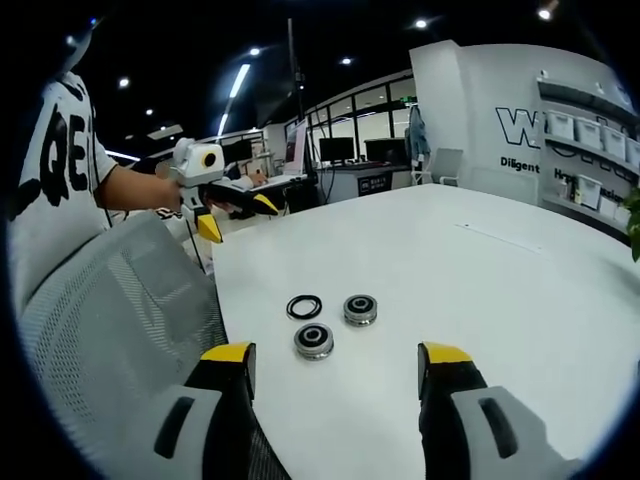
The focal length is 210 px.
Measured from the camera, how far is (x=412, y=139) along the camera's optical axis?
2195 millimetres

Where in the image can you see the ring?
(305, 307)

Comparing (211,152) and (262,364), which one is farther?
(211,152)

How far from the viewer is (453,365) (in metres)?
0.070

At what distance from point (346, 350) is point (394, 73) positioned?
164.67 inches

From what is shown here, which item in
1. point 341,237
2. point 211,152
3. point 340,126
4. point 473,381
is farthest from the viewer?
point 340,126

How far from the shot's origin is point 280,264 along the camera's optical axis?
40.1 centimetres

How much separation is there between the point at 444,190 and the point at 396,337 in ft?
3.172

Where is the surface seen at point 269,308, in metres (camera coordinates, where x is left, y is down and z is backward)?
(0.084, 0.089, -0.285)

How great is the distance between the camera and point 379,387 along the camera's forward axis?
0.160 m

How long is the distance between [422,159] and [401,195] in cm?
183.0

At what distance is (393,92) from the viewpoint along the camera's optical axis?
2993 mm

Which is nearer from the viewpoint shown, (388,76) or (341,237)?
(341,237)

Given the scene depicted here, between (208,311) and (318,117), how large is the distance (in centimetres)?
528.5

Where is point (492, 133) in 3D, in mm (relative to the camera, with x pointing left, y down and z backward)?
(-1910, -1312, -1658)

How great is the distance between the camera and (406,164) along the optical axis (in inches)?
97.45

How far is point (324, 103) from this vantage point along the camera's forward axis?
4340 mm

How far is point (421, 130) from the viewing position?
82.92 inches
